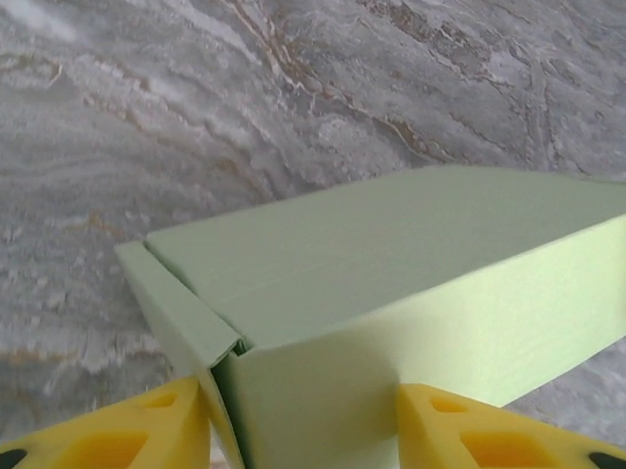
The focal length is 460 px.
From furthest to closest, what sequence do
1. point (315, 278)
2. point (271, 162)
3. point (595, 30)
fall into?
point (595, 30) → point (271, 162) → point (315, 278)

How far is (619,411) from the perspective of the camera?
297 millimetres

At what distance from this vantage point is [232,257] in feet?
0.398

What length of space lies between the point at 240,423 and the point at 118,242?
0.119 meters

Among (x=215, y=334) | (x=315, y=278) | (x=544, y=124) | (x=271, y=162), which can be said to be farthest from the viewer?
(x=544, y=124)

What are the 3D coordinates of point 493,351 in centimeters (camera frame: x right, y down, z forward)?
(4.1, 2.7, 10.5)

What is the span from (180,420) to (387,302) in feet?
0.138

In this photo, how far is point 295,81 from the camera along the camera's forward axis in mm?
245

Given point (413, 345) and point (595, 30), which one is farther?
point (595, 30)

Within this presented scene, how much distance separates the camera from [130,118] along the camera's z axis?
191mm

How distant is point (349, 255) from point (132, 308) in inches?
3.84

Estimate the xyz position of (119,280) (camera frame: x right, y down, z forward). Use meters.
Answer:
(-0.073, 0.018, 0.170)

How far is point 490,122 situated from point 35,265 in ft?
0.963

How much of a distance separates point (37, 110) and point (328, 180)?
0.133 metres

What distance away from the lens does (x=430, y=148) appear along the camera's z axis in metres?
0.283

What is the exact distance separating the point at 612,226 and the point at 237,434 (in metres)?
0.107

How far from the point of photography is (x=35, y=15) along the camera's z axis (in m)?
0.184

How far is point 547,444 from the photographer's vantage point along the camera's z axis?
65 mm

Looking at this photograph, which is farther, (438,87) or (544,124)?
(544,124)

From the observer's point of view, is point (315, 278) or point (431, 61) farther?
point (431, 61)

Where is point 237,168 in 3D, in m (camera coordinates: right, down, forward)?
(-0.035, -0.031, 0.210)

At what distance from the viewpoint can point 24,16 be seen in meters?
0.182

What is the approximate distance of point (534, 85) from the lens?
0.372m
